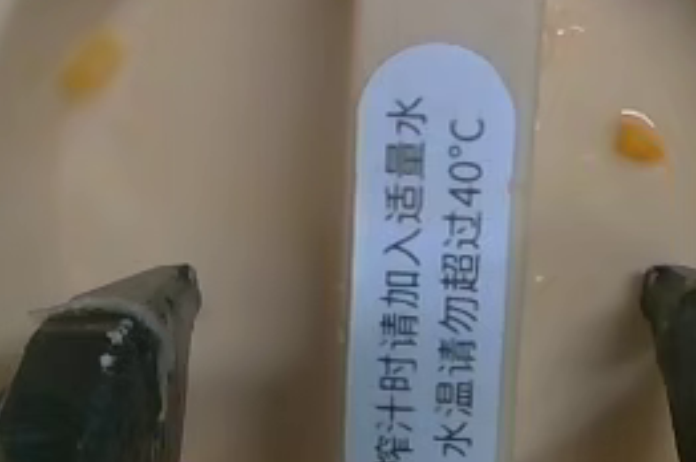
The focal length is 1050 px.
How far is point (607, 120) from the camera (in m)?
0.10
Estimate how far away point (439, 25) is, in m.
0.08
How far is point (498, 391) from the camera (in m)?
0.08
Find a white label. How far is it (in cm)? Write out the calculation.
Position in the image: (439, 134)
Edges: (354, 282), (505, 288)
Span in pixels = √((505 - 354)² + (288 - 282)²) = 151 px
Physical span ≈ 1.2 cm
Depth = focal length × physical span / span in pixels = 1050 × 1.2 / 151 = 8.3 cm
